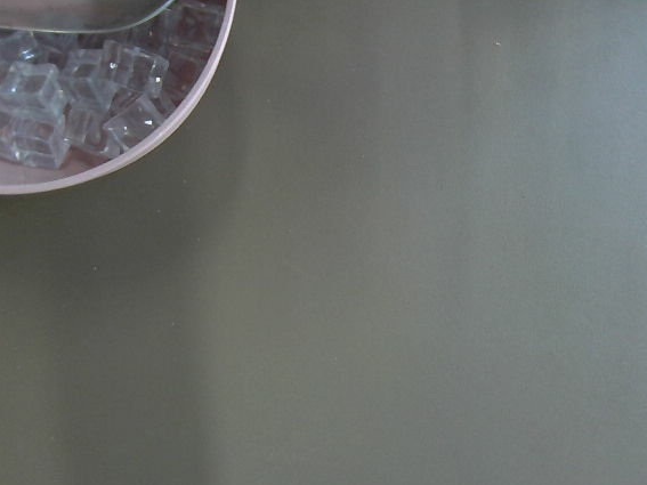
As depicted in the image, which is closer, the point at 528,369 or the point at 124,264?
the point at 124,264

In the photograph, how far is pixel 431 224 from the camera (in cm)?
33.5

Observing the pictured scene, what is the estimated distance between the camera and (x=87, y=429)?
1.048 feet

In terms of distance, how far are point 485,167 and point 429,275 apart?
0.077m

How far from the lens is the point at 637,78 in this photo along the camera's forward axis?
0.343 m

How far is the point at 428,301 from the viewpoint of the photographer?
0.335 metres

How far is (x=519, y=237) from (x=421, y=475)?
0.539 ft

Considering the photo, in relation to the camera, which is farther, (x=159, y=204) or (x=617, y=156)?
(x=617, y=156)

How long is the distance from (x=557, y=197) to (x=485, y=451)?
0.555 ft

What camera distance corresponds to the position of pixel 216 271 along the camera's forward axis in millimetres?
324

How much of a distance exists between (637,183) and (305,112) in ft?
0.715

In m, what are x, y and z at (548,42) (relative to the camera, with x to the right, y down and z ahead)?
(0.142, -0.126, 0.338)

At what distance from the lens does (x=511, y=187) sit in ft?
1.110

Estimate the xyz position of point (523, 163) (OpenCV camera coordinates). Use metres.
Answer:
(0.126, -0.050, 0.339)

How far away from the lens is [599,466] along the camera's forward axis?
0.346m

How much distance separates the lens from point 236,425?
0.327 meters

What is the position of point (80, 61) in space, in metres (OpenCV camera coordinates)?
(-0.120, -0.090, 0.259)

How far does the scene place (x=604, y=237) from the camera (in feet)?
1.127

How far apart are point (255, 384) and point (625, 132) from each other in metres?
0.285

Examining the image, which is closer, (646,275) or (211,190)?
(211,190)

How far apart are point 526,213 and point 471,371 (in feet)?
0.349
